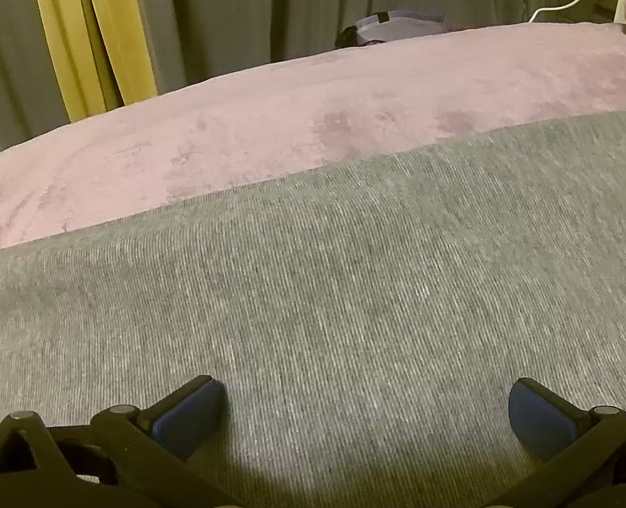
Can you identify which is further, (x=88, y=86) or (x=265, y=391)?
(x=88, y=86)

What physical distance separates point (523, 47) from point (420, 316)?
32.1 cm

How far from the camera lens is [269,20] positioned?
1.025 meters

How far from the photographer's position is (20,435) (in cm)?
7.4

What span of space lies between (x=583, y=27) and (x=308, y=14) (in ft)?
2.642

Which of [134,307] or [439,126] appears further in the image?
[439,126]

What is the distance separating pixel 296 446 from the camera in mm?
141

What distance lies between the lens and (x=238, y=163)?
0.893 feet

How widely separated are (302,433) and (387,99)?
0.234 metres

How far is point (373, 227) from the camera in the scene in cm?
20.7

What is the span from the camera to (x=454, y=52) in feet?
1.169

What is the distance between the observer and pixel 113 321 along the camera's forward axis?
0.196 metres

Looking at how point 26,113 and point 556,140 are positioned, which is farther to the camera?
point 26,113

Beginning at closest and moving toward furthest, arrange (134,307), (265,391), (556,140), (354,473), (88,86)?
(354,473) → (265,391) → (134,307) → (556,140) → (88,86)

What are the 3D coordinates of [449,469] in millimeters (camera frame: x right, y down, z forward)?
(41, 66, 125)

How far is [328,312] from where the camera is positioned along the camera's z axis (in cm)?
17.8

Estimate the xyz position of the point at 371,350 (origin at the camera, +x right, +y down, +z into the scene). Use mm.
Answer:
(21, 35, 162)

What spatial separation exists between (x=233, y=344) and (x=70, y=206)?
184mm

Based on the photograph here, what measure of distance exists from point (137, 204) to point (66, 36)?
920mm

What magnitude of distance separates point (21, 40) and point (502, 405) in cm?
120.1

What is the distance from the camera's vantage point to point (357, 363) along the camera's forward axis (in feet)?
0.524

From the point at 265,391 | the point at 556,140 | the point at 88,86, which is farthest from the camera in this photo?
the point at 88,86

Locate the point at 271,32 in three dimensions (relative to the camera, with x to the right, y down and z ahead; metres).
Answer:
(-0.115, -0.562, 1.065)
